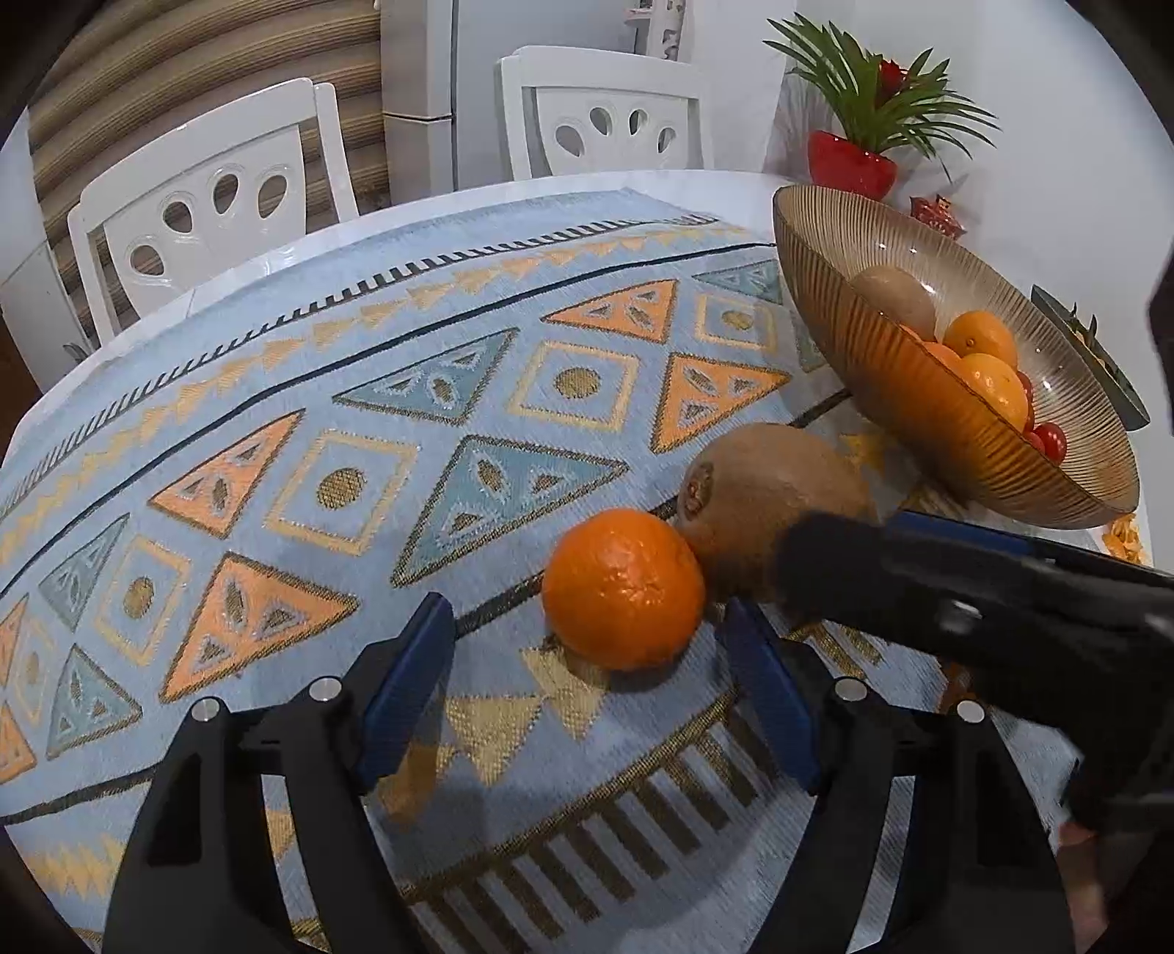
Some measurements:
Is the breadth of the orange at (621, 584) smaller than 2 cm? Write 1 for yes and 0 for no.
Answer:
0
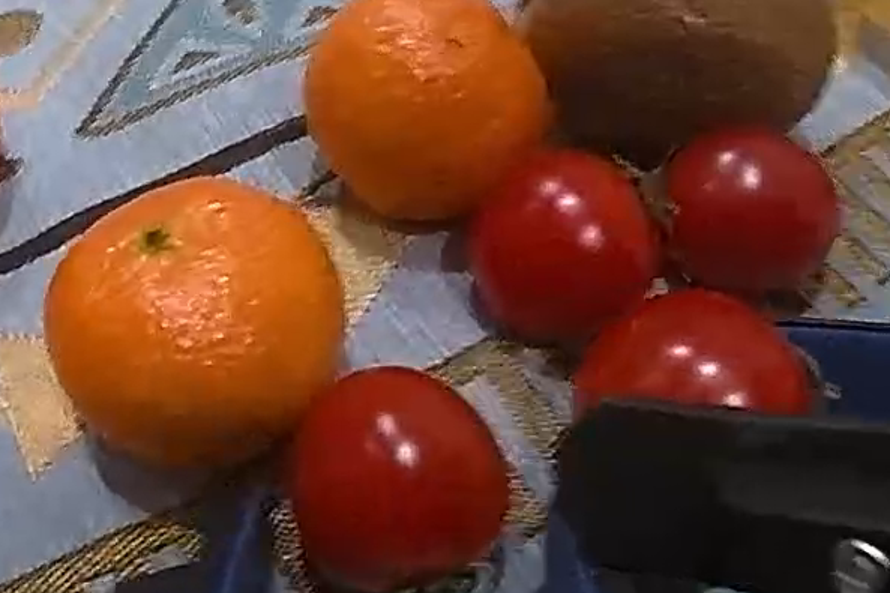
Is the breadth of the tomato at (399, 488) smaller than 1 cm? Write 1 for yes and 0 for no.
Answer:
0
